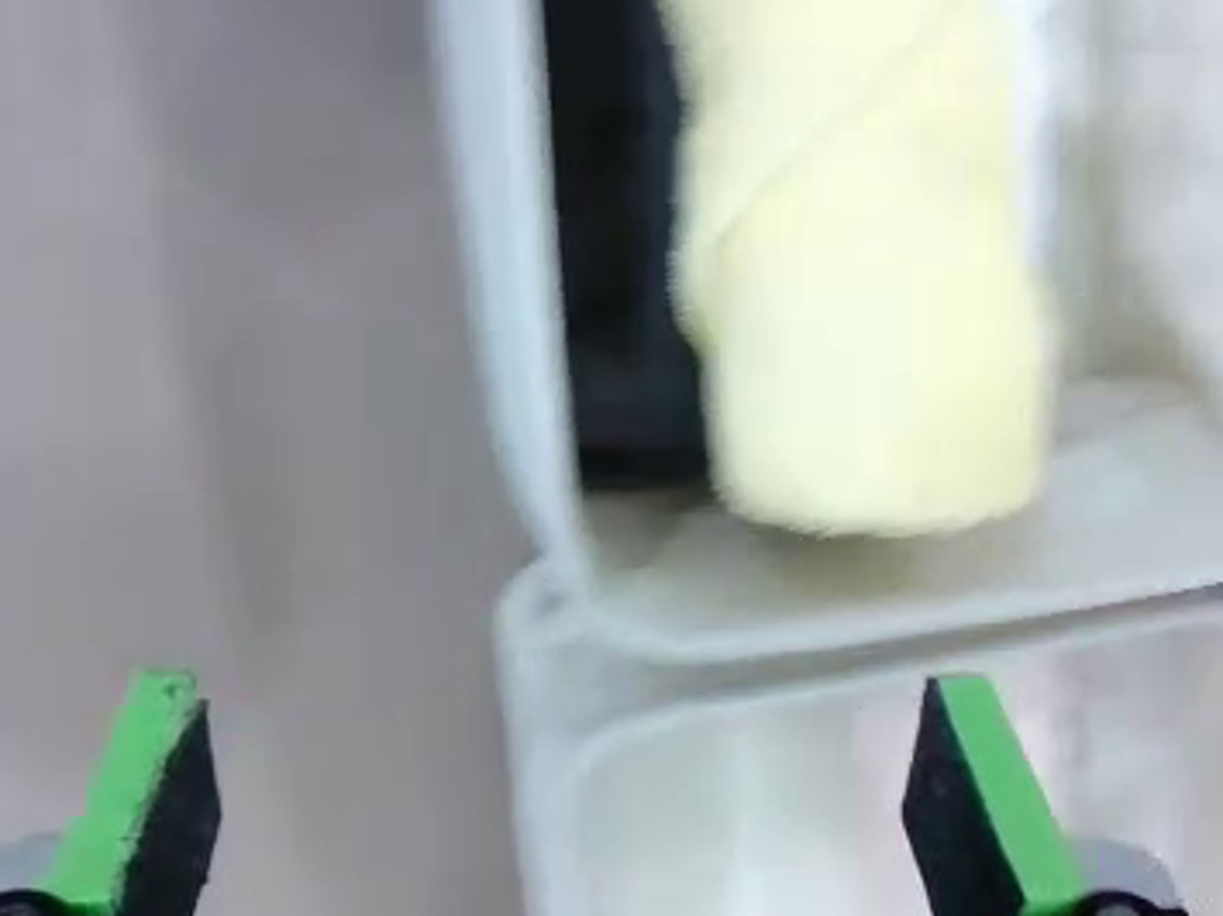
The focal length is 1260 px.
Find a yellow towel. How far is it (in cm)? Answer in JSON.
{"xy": [862, 304], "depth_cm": 26.2}
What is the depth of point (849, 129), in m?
0.253
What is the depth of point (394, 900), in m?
0.437
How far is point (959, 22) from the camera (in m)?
0.250
